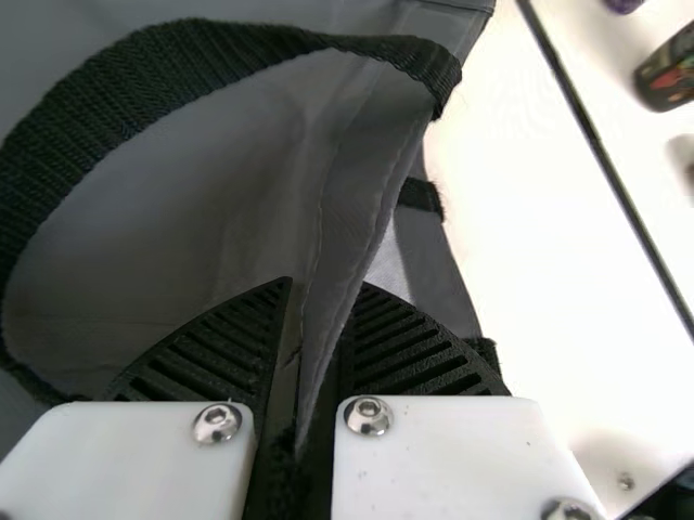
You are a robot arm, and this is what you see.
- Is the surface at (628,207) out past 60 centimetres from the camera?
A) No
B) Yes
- A
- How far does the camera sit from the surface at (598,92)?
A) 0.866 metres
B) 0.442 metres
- B
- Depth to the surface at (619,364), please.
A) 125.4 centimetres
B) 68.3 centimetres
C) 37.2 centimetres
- C
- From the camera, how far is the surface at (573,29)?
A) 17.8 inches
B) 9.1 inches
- A
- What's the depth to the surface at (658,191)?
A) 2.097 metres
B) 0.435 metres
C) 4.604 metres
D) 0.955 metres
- B
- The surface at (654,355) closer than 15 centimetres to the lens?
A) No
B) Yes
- A
